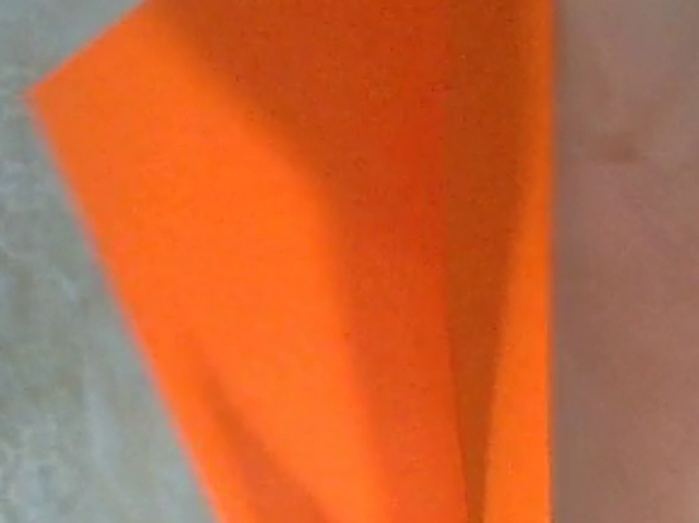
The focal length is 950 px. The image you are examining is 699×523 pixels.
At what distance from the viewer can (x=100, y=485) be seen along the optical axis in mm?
358

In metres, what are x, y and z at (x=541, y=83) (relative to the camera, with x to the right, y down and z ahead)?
(0.031, -0.029, 0.149)

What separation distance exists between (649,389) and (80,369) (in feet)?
0.88

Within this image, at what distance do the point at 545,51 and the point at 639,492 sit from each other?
71 mm

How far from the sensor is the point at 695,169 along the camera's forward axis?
127 mm

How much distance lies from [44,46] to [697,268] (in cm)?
28.8

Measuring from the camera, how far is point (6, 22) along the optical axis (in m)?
0.40

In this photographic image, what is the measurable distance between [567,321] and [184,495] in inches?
6.95

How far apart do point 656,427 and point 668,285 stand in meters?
0.02

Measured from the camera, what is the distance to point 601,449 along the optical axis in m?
0.15

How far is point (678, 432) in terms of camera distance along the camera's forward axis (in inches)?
5.29

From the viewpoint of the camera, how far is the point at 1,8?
0.40 meters

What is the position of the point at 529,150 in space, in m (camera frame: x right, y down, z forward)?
(0.029, -0.018, 0.151)

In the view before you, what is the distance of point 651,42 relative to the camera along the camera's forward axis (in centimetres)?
13.1

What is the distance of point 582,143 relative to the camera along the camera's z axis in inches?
5.70

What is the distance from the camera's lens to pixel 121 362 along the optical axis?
326 millimetres

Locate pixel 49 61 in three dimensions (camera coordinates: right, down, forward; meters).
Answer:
(-0.107, -0.072, 0.356)
